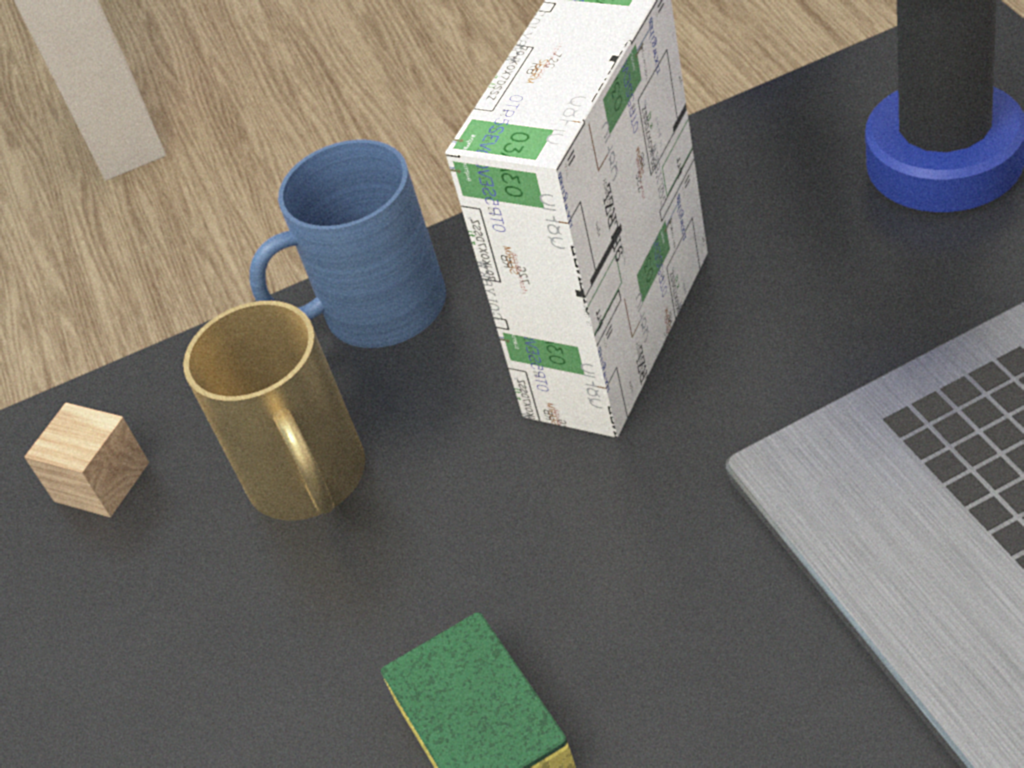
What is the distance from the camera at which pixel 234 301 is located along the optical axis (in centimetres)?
222.8

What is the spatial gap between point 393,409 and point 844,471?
0.28 meters

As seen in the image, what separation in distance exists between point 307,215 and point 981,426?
1.412 feet

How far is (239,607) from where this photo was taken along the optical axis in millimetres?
889

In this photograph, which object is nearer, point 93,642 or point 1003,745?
point 1003,745

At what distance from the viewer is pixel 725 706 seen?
0.79 m

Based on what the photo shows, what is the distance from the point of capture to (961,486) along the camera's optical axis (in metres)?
0.83

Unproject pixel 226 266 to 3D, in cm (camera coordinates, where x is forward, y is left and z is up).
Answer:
(228.2, 41.4, 17.0)

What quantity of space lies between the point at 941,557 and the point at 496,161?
0.30m

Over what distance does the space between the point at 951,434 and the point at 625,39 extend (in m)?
0.28

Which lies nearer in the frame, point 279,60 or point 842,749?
point 842,749

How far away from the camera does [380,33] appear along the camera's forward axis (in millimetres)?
2600

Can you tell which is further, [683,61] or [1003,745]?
[683,61]

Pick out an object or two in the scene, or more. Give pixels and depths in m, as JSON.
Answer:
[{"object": "mug", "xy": [364, 258], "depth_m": 0.950}, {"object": "box", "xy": [583, 205], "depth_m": 0.806}]

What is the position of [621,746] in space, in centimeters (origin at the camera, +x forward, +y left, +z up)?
(78.4, -5.5, -18.1)

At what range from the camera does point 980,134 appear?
96.9 cm

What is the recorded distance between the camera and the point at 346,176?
100.1 cm

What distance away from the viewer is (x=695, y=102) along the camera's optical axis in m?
2.32
